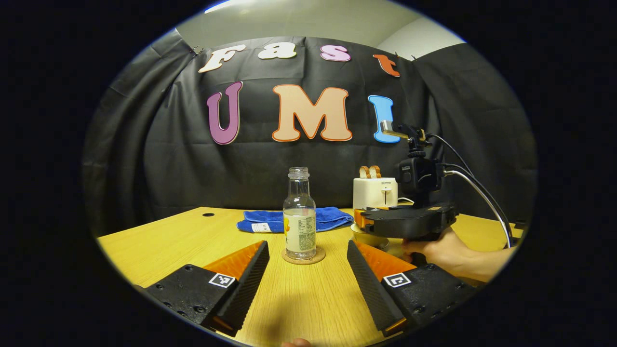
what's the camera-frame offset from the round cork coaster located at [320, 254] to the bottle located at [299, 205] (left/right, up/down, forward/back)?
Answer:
1.6 in to the left, 5.0 in up, 0.8 in back
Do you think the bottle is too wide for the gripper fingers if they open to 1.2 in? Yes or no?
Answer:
yes
